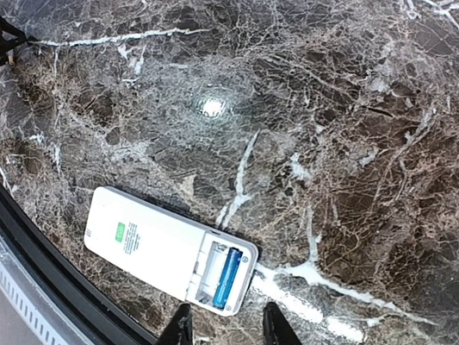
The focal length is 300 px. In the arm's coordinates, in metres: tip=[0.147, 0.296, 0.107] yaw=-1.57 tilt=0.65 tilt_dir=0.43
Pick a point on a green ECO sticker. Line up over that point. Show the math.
Green ECO sticker: at (120, 231)
Where the gripper would land: (273, 263)
Error right in the picture ≈ -0.111 m
Error up in the picture ≈ 0.019 m
Picture right, in the arm's axes = (cos(yaw), sin(yaw)) = (cos(-1.57), sin(-1.57)) = (0.001, -1.000)
Picture up, in the arm's axes = (-sin(yaw), cos(yaw)) = (1.000, 0.001)
Move = error right * picture right + error up * picture up = -0.111 * (0.001, -1.000) + 0.019 * (1.000, 0.001) = (0.019, 0.111) m
Goal = tip + move = (0.147, 0.296) + (0.019, 0.111) = (0.166, 0.407) m
Distance to move = sqrt(0.019^2 + 0.111^2) = 0.113 m
Lined up to begin with (within 0.02 m)? 0.113 >= 0.02, so no
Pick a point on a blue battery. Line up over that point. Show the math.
Blue battery: at (235, 255)
Where the gripper would land: (273, 263)
Error right in the picture ≈ -0.023 m
Error up in the picture ≈ 0.007 m
Picture right, in the arm's axes = (cos(yaw), sin(yaw)) = (cos(-1.57), sin(-1.57)) = (0.001, -1.000)
Picture up, in the arm's axes = (-sin(yaw), cos(yaw)) = (1.000, 0.001)
Move = error right * picture right + error up * picture up = -0.023 * (0.001, -1.000) + 0.007 * (1.000, 0.001) = (0.007, 0.023) m
Goal = tip + move = (0.147, 0.296) + (0.007, 0.023) = (0.154, 0.319) m
Distance to move = sqrt(0.007^2 + 0.023^2) = 0.024 m
Lined up to begin with (within 0.02 m)? 0.024 >= 0.02, so no
